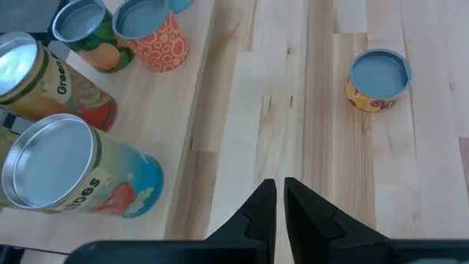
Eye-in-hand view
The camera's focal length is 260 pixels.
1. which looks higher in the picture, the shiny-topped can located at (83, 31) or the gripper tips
the shiny-topped can located at (83, 31)
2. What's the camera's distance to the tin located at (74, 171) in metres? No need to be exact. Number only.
0.18
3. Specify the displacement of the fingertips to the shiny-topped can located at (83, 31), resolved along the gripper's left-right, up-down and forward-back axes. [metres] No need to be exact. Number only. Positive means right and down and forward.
-0.20, -0.08, 0.21
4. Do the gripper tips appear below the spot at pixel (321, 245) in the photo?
no
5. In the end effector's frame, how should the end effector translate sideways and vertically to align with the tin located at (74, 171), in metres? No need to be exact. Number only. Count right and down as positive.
-0.14, 0.02
